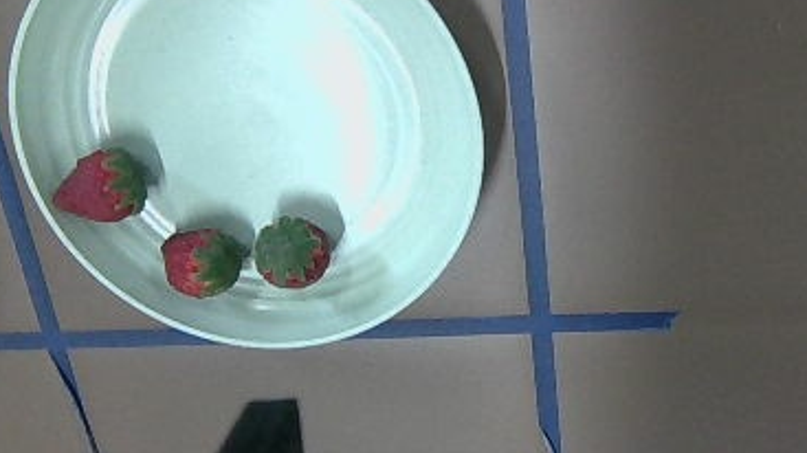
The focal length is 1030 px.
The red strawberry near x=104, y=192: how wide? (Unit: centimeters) 3.1 centimeters.
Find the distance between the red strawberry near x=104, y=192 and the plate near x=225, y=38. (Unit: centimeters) 8.2 centimeters.
